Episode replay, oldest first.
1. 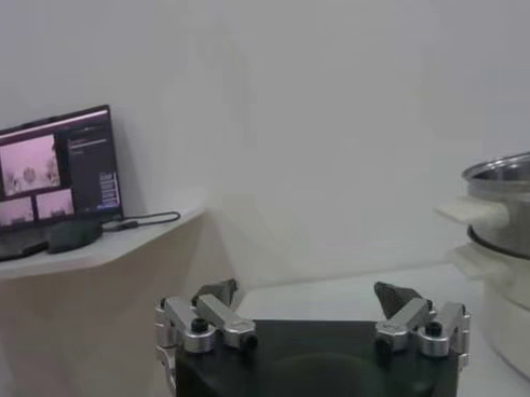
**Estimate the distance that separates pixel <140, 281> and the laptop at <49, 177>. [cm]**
32.4

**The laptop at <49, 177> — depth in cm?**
86.7

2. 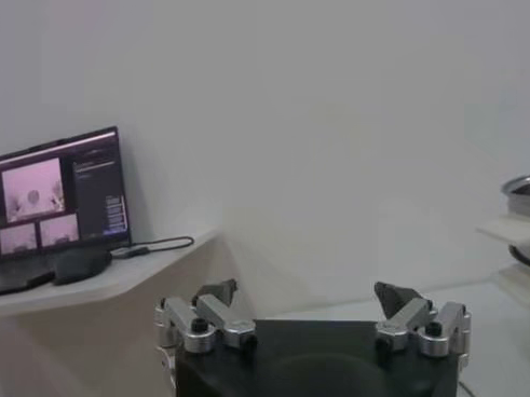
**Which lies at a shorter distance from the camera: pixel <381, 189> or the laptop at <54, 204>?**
pixel <381, 189>

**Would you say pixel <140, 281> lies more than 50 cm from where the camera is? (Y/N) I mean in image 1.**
Y.

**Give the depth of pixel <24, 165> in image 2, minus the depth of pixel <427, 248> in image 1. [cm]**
16.5

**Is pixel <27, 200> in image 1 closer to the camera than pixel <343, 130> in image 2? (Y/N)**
N.

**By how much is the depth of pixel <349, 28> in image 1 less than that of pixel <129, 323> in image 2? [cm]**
16.3

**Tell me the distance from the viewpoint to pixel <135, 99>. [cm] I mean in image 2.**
79.6

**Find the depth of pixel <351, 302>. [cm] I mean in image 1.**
62.3

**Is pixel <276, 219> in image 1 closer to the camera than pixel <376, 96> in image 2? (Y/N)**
N.

